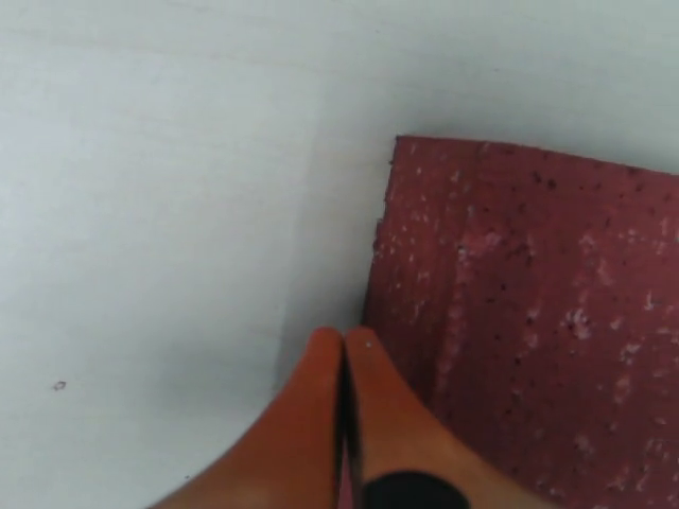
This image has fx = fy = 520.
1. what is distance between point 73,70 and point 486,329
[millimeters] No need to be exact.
About 111 millimetres.
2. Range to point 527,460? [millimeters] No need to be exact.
About 113 millimetres.
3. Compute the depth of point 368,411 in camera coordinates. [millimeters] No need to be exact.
About 81 millimetres.
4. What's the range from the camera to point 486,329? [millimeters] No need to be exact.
About 105 millimetres.
